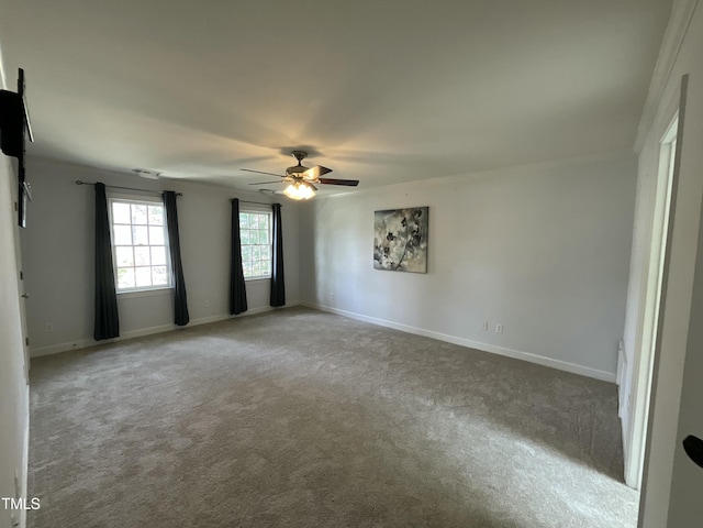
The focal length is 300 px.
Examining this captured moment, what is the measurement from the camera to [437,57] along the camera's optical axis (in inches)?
61.1

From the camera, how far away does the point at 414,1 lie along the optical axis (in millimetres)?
1196

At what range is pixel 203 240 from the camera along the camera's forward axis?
5375 millimetres

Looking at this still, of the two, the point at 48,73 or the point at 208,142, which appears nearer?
the point at 48,73

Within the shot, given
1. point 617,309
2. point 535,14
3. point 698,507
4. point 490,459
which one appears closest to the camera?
point 698,507

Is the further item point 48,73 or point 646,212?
point 646,212

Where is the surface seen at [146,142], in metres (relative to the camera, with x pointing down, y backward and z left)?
(-1.18, -2.95, 1.99)

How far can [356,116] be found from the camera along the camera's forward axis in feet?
7.39

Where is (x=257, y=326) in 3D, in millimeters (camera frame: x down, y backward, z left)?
(1077, -5266, 1629)

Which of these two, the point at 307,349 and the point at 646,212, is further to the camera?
the point at 307,349

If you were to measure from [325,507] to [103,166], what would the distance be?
472 centimetres

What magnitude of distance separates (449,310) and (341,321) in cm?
201

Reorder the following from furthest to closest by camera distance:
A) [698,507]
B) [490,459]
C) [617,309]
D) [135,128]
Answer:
[617,309], [135,128], [490,459], [698,507]

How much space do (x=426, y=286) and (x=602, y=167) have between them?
2.51m

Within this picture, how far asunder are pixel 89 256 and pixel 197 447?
3.54 m

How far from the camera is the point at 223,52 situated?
1.53 meters

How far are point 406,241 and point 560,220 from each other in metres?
2.05

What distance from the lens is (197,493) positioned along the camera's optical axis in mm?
1809

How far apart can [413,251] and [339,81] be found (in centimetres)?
328

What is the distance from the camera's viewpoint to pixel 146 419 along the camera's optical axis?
2543 mm

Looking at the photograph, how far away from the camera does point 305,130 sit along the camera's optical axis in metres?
2.54

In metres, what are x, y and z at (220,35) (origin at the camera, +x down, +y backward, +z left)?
(-1.06, -1.41, 0.61)

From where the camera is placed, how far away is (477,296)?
4.19 metres
